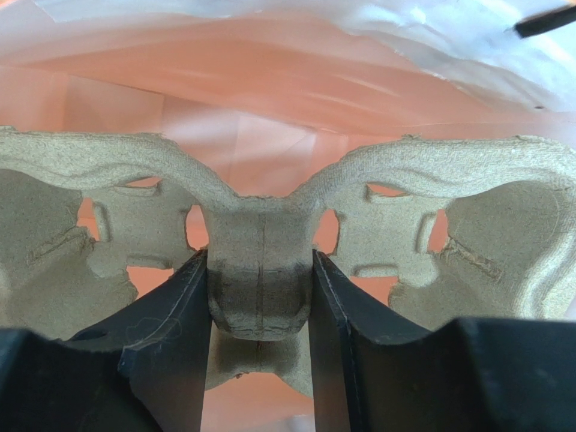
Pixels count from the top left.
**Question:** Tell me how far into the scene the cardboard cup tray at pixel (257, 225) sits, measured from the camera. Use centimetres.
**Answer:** 11 centimetres

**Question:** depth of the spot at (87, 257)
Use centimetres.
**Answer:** 16 centimetres

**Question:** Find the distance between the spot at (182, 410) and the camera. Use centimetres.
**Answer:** 8 centimetres

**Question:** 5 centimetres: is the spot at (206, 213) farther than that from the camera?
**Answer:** yes

